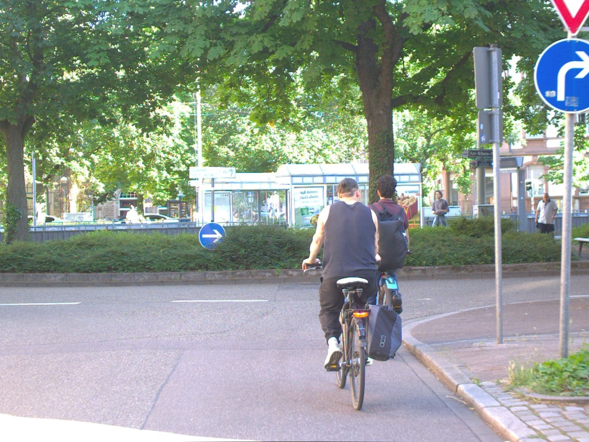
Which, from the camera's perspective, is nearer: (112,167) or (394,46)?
(394,46)

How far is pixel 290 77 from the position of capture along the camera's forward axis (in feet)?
98.9

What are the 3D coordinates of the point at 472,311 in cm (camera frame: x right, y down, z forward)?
(250, 127, 1782)

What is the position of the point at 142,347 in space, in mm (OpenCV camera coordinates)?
(-1617, 1334, 13377)

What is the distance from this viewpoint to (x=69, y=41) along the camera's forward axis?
90.0ft

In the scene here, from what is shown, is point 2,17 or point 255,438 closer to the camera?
point 255,438

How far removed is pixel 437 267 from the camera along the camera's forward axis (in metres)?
26.2

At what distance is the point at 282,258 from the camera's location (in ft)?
87.2

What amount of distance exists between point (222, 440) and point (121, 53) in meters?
24.0

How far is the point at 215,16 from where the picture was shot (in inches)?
1004

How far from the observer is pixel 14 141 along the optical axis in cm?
3173

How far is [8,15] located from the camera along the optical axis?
26317 millimetres

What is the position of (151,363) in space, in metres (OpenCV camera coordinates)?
(-1.37, 1.36, 12.05)

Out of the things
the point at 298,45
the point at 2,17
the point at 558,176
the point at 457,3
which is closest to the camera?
the point at 457,3

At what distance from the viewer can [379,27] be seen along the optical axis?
28958 mm

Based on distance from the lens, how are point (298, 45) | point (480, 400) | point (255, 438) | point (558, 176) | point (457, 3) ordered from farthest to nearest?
point (558, 176), point (298, 45), point (457, 3), point (480, 400), point (255, 438)

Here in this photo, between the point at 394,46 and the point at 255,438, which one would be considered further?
the point at 394,46

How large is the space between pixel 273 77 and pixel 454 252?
6.78 metres

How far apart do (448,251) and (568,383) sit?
17.5 m

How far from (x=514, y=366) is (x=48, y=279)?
17233 millimetres

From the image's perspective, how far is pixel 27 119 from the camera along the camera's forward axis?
2927cm

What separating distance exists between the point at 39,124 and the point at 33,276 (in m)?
4.93

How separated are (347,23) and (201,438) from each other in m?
21.0
